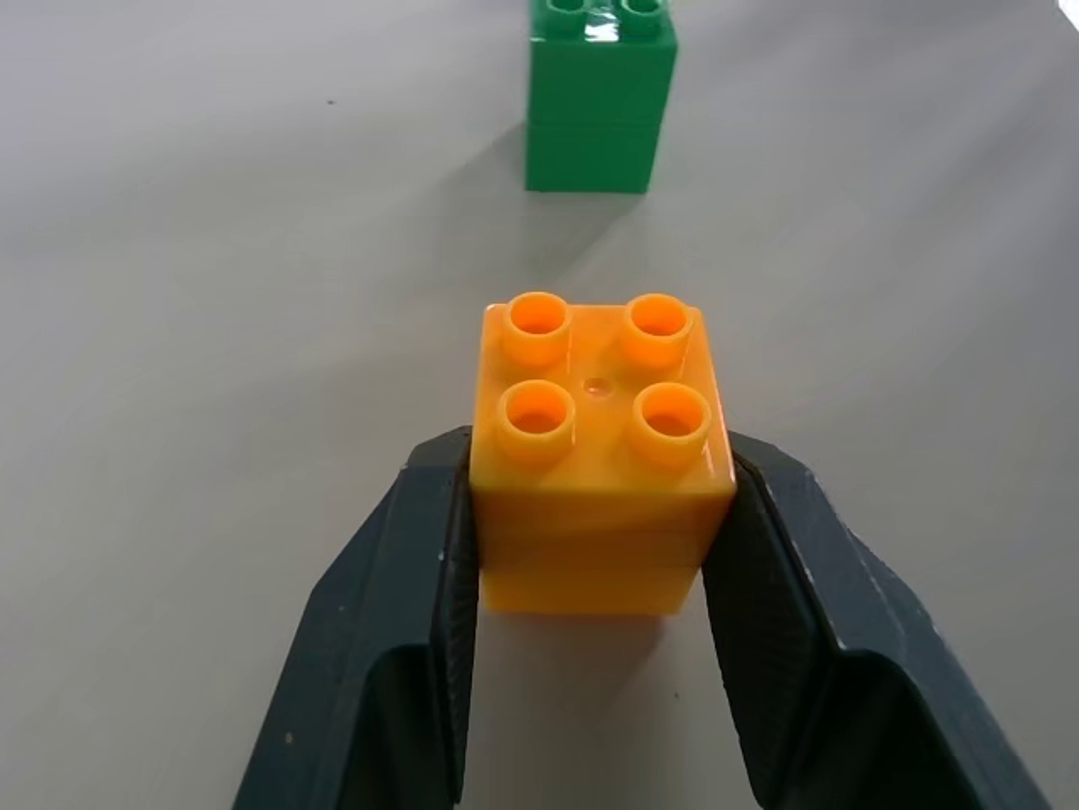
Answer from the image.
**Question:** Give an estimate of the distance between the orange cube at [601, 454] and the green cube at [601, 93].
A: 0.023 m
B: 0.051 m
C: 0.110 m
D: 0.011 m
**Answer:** C

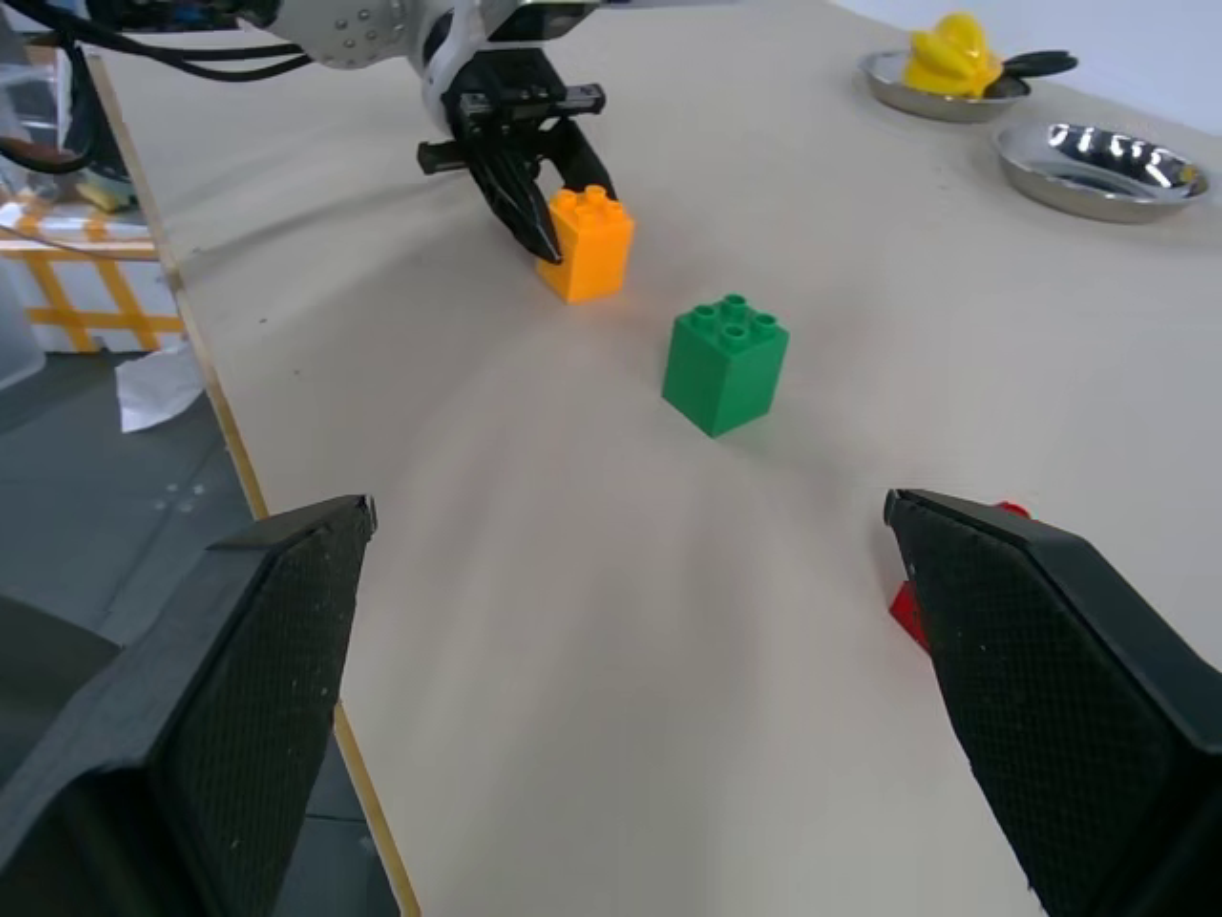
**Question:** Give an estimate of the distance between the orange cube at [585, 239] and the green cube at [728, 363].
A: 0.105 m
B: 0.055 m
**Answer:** A

